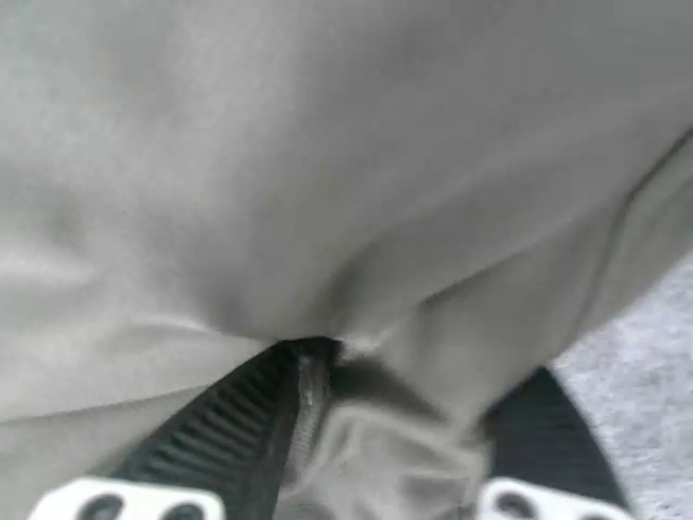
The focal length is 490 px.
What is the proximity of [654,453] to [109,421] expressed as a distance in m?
0.161

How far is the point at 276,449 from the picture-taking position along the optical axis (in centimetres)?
9.8

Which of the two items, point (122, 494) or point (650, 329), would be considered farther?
point (650, 329)

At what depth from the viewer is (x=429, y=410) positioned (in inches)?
3.97

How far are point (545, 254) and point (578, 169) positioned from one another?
0.059ft

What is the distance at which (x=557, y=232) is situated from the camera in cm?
10.1

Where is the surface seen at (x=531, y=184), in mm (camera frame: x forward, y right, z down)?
(99, 35, -15)

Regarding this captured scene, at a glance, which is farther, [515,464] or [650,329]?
[650,329]

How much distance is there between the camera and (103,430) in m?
0.141

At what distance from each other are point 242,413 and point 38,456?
86 millimetres

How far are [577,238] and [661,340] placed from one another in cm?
3.6

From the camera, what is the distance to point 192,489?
0.256 ft

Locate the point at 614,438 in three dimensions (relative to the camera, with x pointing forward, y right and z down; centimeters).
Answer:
(14.1, 7.4, 5.1)

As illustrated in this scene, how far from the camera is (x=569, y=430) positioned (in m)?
0.088

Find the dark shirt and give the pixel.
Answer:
(325, 163)

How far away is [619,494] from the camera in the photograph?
0.249 feet

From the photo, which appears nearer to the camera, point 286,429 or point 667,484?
point 286,429

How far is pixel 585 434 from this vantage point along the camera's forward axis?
0.087 metres
